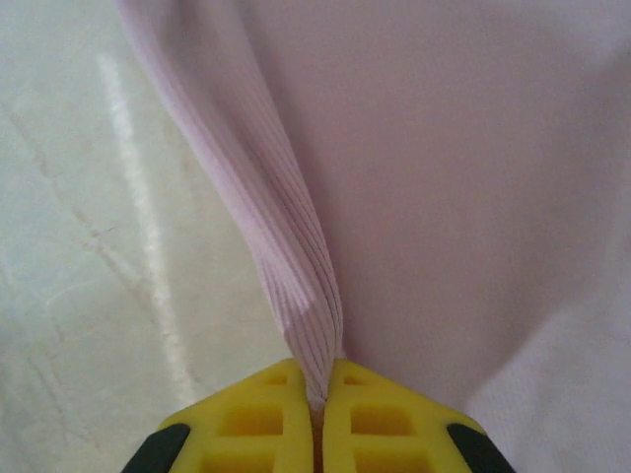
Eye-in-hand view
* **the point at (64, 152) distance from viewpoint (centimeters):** 10.9
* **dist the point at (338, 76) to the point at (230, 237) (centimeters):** 5.5
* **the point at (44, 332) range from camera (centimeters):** 11.3
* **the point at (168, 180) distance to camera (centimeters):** 11.0
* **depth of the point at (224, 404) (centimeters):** 7.0
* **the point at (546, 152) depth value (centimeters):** 10.9
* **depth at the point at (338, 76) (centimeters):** 10.8
